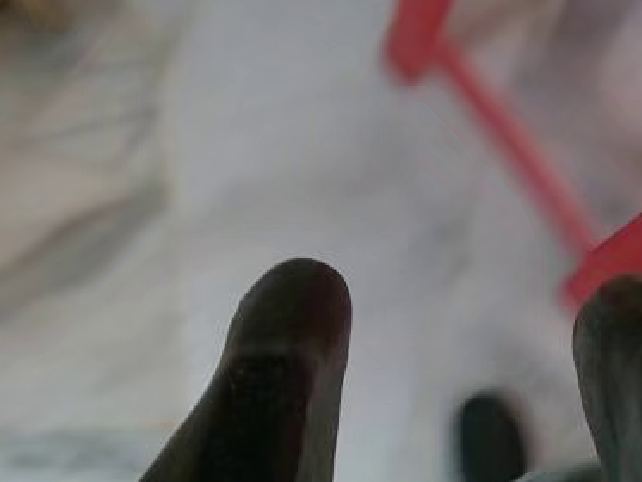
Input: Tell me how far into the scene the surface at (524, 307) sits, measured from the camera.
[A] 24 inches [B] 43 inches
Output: [A] 24 inches
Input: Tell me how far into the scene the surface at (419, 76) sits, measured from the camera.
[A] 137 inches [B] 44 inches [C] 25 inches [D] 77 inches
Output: [C] 25 inches
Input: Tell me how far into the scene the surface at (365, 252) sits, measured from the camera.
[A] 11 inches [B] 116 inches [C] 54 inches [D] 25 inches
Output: [D] 25 inches
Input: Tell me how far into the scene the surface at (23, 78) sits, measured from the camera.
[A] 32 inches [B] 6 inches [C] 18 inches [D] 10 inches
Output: [A] 32 inches
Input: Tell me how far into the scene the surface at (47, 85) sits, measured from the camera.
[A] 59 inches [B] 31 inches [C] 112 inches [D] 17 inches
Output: [B] 31 inches
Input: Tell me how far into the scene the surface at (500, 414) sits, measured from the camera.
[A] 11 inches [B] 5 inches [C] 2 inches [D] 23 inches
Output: [D] 23 inches
